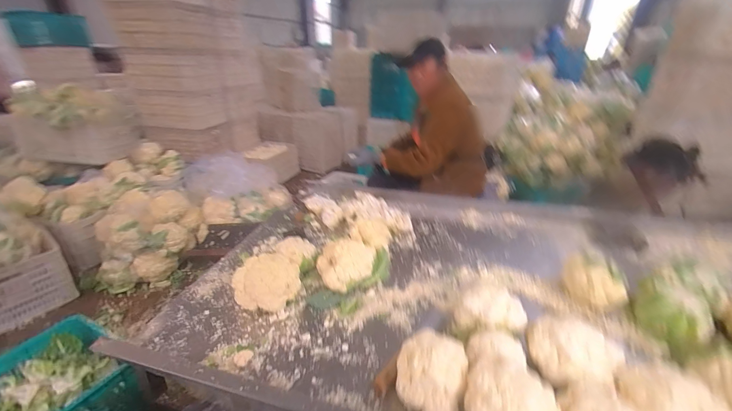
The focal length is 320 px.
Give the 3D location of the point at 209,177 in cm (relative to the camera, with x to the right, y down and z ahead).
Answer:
(-77.3, -13.9, 156.1)

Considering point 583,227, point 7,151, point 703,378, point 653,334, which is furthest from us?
point 7,151

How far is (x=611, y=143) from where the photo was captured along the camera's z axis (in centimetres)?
199.2

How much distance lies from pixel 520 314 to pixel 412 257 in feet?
1.364

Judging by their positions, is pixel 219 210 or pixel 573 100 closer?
pixel 219 210

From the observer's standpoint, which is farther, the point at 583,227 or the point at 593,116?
the point at 593,116

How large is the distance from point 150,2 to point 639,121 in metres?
2.894

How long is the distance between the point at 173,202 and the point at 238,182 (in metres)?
0.325

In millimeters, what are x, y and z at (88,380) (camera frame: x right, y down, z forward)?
(-760, 478, 866)

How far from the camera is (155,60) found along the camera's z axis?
2020 millimetres

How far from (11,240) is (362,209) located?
1.370 meters

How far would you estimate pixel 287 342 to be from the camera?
782 mm

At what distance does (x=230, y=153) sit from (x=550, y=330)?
4.823ft

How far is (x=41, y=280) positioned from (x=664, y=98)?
9.883ft

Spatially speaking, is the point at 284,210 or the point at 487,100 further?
the point at 487,100

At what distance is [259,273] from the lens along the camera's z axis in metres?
0.863

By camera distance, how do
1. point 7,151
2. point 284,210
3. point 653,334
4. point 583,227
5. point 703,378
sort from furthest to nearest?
point 7,151
point 284,210
point 583,227
point 653,334
point 703,378

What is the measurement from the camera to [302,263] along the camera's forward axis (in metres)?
1.005

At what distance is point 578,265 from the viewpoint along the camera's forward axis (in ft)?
2.913

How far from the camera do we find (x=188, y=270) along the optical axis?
1626 mm

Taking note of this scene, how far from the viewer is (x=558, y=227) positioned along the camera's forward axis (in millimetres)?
1263

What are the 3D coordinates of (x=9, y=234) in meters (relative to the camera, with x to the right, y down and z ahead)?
(-1.410, 0.116, 1.254)

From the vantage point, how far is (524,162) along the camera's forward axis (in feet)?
6.329
